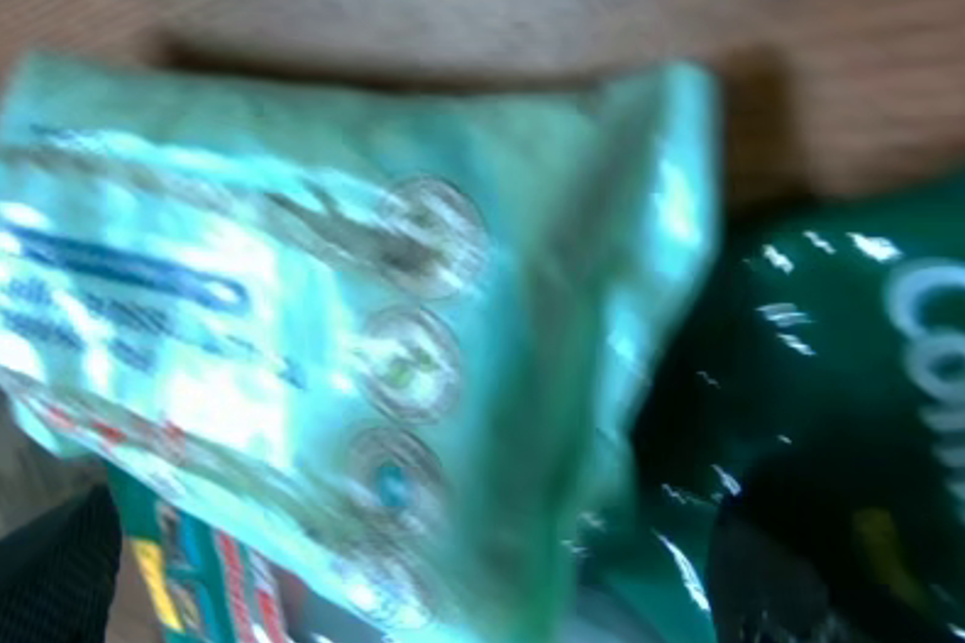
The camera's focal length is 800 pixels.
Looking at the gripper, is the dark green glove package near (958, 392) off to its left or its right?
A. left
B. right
B.
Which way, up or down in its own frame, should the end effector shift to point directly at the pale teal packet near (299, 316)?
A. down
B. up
B.
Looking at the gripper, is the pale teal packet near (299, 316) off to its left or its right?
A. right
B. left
B.
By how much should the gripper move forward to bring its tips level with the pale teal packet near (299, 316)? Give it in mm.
16 millimetres.
